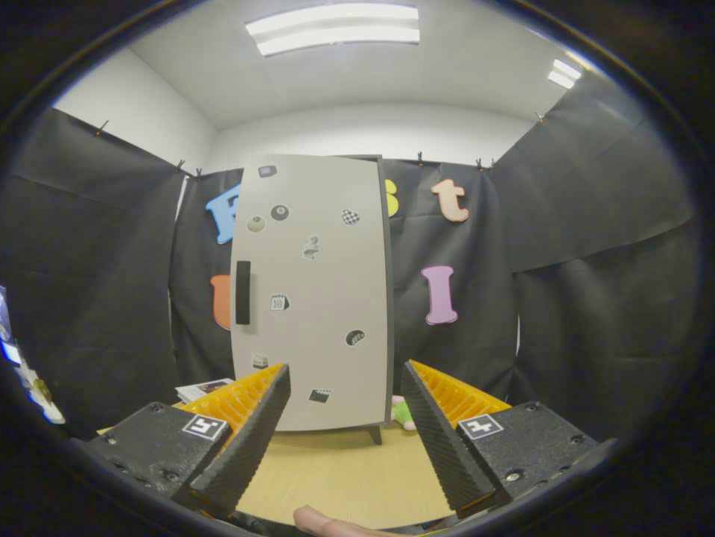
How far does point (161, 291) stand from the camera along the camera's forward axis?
87.5 centimetres

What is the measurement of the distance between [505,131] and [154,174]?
2.872m

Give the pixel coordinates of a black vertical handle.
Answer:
(243,292)

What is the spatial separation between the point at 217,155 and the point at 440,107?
219.2cm

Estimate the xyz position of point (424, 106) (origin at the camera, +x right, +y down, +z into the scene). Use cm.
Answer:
(69.0, -179.4, 172.2)

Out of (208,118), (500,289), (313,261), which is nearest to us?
(313,261)

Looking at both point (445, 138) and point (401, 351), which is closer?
point (401, 351)

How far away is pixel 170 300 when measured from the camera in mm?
929

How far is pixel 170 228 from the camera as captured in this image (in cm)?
95.8

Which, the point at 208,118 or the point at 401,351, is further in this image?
the point at 208,118

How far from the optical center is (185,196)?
1049mm

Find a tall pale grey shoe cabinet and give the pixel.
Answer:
[312,291]

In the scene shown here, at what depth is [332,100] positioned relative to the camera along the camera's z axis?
5.521 ft

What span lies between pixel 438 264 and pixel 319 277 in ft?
2.420

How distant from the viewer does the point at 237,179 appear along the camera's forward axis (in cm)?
110.8

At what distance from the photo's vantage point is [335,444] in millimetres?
527

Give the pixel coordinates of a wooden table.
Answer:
(342, 470)

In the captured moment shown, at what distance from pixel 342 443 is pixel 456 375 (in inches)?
27.03

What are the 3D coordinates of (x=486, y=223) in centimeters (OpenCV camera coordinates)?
(67.5, -26.8, 109.8)

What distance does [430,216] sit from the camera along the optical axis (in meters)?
1.120
